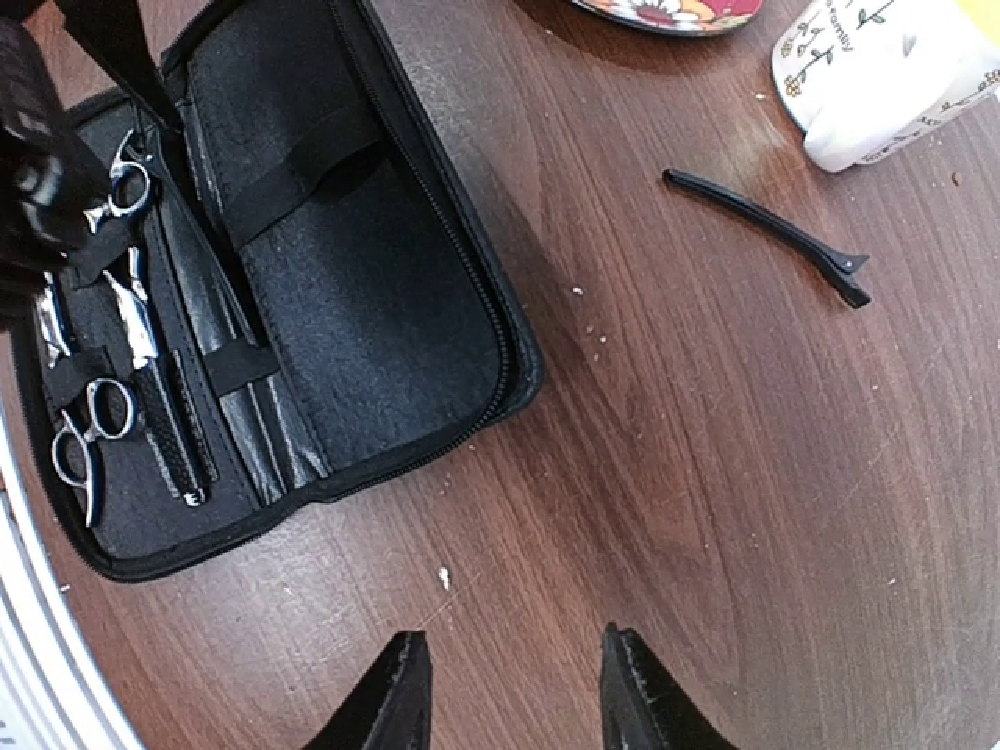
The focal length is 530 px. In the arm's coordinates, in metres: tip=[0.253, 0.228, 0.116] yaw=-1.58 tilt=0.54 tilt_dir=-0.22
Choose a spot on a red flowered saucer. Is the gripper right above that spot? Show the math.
Red flowered saucer: at (685, 24)
Spot straight below the gripper: (481, 545)
Gap right in the picture ≈ 0.100 m
Gap up in the picture ≈ 0.237 m
Picture right, in the arm's axes = (cos(yaw), sin(yaw)) = (cos(-1.58), sin(-1.58)) = (-0.009, -1.000)
Picture up, in the arm's axes = (-sin(yaw), cos(yaw)) = (1.000, -0.009)
Move = gap right × picture right + gap up × picture up = 0.100 × (-0.009, -1.000) + 0.237 × (1.000, -0.009) = (0.236, -0.102) m
Target = tip + move = (0.253, 0.228) + (0.236, -0.102) = (0.489, 0.126) m
Distance to move = √(0.236² + (-0.102)²) = 0.257 m
Lined up (within 0.02 m)? 0.257 ≥ 0.02, so no
